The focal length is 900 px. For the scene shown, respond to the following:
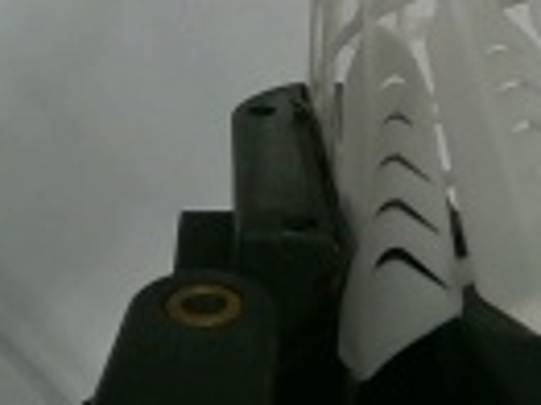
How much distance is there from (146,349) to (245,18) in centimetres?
20.5

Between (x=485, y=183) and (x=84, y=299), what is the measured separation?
7.26 inches

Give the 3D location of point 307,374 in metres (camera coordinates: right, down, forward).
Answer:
(0.003, 0.016, 0.084)

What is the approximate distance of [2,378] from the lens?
0.24 metres

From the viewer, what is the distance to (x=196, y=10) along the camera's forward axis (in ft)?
0.86

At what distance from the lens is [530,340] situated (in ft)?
0.24

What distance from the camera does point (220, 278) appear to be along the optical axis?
0.259 ft

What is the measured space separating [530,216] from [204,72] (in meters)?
0.19

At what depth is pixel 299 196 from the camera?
91 mm

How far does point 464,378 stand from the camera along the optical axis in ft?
0.24

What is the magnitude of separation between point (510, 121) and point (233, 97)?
7.21 inches

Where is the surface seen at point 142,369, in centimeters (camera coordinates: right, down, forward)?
(-1.0, 1.2, 6.7)

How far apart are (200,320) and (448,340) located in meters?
0.02

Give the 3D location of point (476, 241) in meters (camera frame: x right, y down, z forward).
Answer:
(0.018, 0.003, 0.079)

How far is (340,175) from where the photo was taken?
9.1cm

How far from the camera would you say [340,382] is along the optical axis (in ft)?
0.27

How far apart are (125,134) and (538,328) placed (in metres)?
0.19

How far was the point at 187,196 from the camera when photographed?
0.836ft
